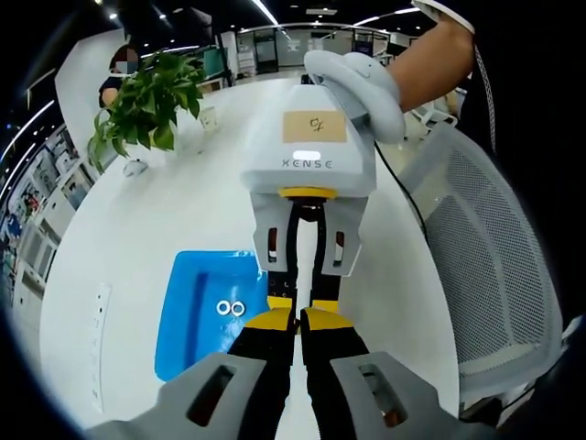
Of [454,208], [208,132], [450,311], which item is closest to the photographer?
[450,311]

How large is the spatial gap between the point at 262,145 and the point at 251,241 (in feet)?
0.745

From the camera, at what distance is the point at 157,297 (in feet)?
0.738

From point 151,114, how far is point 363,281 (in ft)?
1.914

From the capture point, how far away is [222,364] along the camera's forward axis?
0.159 feet

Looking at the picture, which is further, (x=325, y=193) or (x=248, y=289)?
(x=248, y=289)

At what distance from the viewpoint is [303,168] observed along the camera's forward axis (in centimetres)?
7.2

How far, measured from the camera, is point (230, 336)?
0.194 meters

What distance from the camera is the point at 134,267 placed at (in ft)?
0.846

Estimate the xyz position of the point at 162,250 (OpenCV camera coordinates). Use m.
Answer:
(-0.240, 0.054, 0.282)

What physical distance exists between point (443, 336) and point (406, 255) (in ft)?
0.450

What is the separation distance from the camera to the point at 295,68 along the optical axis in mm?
4644

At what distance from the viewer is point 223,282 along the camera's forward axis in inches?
9.51

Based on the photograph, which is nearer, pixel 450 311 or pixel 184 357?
pixel 184 357

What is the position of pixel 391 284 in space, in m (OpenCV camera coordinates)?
(0.125, 0.085, 0.227)

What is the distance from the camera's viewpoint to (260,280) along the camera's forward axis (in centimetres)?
23.6

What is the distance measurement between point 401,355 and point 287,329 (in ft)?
0.617
